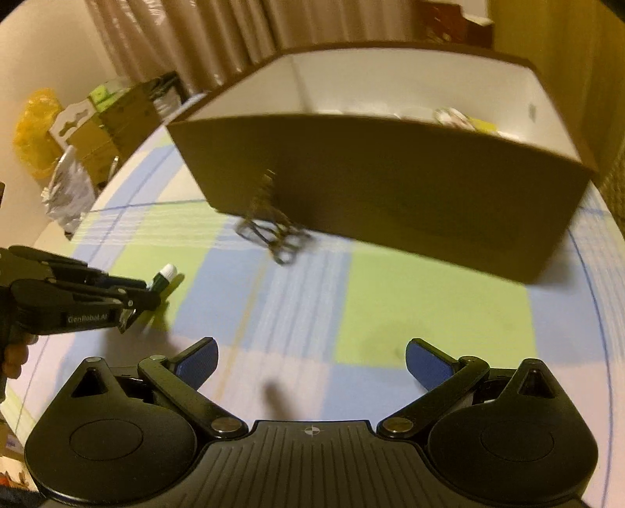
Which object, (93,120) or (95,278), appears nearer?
(95,278)

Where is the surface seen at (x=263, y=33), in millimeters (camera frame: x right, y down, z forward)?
(-234, -1126, 1036)

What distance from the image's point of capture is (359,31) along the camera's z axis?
101.8cm

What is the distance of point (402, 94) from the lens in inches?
13.03

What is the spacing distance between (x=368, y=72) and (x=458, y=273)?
29.6 cm

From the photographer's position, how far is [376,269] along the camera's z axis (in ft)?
0.75

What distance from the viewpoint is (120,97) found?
893mm

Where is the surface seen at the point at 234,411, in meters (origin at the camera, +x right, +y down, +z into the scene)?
(-0.054, 0.098, 0.181)

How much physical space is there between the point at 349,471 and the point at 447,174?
0.16 meters

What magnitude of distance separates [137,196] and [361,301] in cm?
39.1

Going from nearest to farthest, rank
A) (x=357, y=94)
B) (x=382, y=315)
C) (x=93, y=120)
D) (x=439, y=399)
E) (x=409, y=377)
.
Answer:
(x=439, y=399), (x=409, y=377), (x=382, y=315), (x=357, y=94), (x=93, y=120)

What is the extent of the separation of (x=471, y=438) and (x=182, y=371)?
0.09 metres

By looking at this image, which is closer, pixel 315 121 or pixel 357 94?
pixel 315 121

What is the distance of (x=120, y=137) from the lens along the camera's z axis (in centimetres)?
93.7

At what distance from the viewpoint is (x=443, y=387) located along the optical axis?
7.2cm

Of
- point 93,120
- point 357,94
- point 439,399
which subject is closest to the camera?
point 439,399

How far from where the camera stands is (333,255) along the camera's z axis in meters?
0.25

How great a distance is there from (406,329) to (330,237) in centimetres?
10.9

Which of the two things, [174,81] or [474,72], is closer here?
[474,72]

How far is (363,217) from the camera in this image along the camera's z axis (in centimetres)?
22.2

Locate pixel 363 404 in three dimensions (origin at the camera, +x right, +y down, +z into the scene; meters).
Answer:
(0.032, 0.085, 0.169)

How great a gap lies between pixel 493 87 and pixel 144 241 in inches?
18.78

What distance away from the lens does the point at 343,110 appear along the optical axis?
0.40 meters
